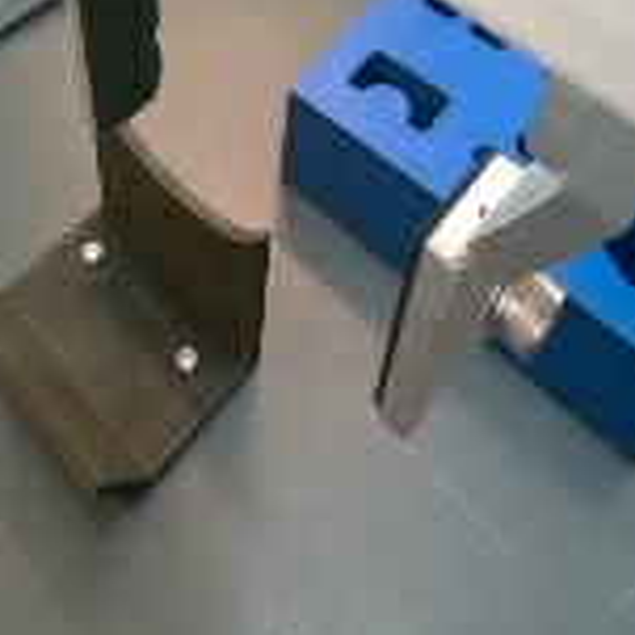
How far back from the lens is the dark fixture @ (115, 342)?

Approximately 32.8 cm.

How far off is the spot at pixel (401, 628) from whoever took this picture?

The spot at pixel (401, 628) sits about 28.9 cm away.

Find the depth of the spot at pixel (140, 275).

It's 35.0 cm away.

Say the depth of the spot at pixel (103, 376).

Looks like 31.8 cm.

